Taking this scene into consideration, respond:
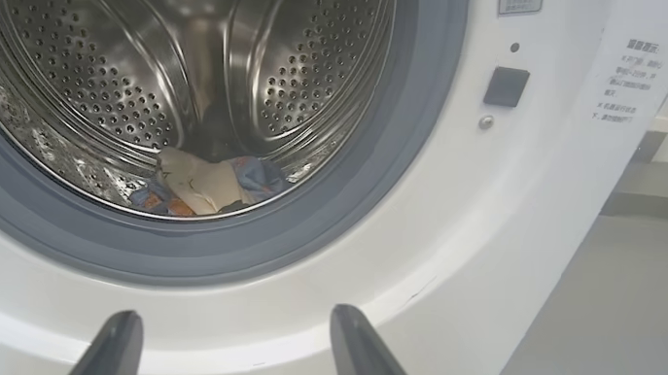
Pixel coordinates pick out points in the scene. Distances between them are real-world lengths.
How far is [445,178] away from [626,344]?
2.385ft

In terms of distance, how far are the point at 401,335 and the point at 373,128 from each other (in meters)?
0.164

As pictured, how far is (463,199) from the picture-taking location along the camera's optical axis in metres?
0.346

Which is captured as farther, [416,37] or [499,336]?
[499,336]

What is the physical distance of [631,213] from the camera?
135.1 cm

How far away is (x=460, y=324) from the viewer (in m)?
0.388

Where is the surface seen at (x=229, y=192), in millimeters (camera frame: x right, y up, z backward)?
(-106, -6, -485)

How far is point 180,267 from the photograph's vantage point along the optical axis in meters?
0.326

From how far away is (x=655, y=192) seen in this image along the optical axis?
53.07 inches

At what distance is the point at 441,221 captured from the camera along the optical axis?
35.2 cm

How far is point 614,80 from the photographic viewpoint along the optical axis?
307 mm

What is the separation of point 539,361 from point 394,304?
529mm

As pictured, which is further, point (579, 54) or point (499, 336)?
point (499, 336)

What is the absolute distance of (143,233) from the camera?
33.9 cm

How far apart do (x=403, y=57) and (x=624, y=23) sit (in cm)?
11.5

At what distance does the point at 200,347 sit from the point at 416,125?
9.08 inches

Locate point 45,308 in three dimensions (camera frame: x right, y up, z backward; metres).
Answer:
(-0.208, -0.087, -0.312)

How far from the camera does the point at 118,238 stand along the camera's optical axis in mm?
323

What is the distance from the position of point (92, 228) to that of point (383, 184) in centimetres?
20.5

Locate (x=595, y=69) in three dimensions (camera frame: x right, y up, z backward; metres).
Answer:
(0.144, 0.065, -0.302)
